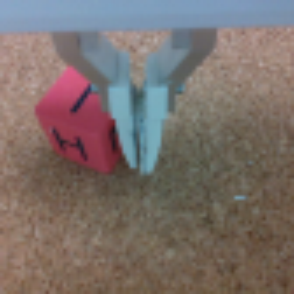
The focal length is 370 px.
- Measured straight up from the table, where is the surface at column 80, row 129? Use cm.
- 3.6 centimeters
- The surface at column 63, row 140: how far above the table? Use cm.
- 2.0 centimeters
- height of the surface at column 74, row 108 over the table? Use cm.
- 3.7 centimeters
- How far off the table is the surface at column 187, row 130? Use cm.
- 0.0 centimeters
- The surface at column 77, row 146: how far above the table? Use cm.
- 2.3 centimeters
